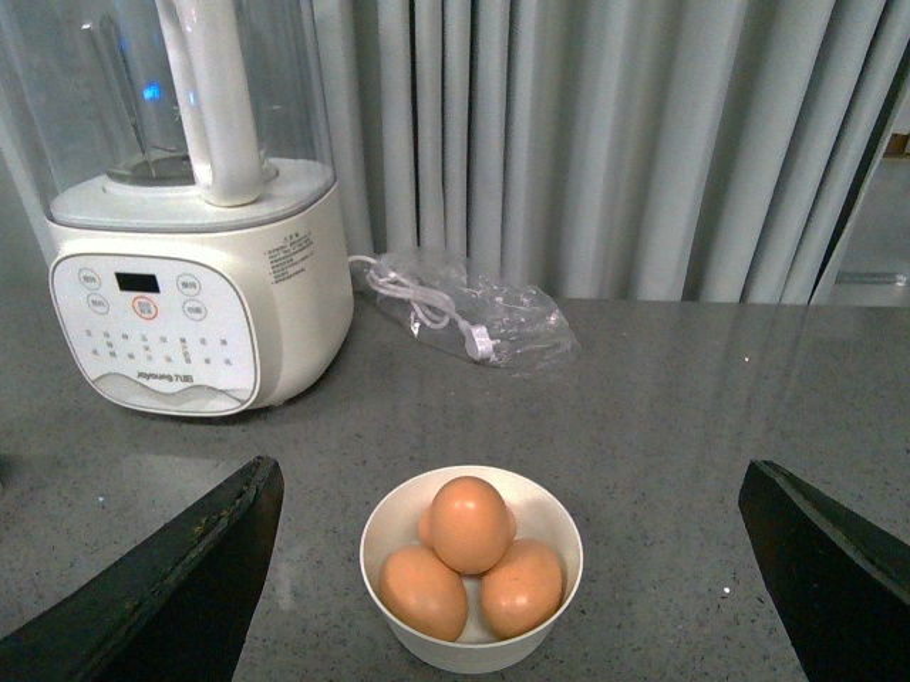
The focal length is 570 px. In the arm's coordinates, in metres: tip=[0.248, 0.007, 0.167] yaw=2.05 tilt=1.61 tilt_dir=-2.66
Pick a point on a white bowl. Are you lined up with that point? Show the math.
White bowl: at (475, 647)
Where the gripper would land if lowered straight down: below the picture
Offset right in the picture: about -0.005 m
Offset up in the picture: about 0.084 m
Picture right, in the arm's axes = (cos(yaw), sin(yaw)) = (cos(2.05), sin(2.05)) = (-0.461, 0.887)
Picture up, in the arm's axes = (-sin(yaw), cos(yaw)) = (-0.887, -0.461)
Move = offset right * picture right + offset up * picture up = -0.005 * (-0.461, 0.887) + 0.084 * (-0.887, -0.461) = (-0.072, -0.043) m
New position = tip + move = (0.248, 0.007) + (-0.072, -0.043) = (0.176, -0.036) m
Length of the move = sqrt((-0.072)^2 + (-0.043)^2) = 0.084 m
Lined up (within 0.02 m)? 0.084 >= 0.02, so no
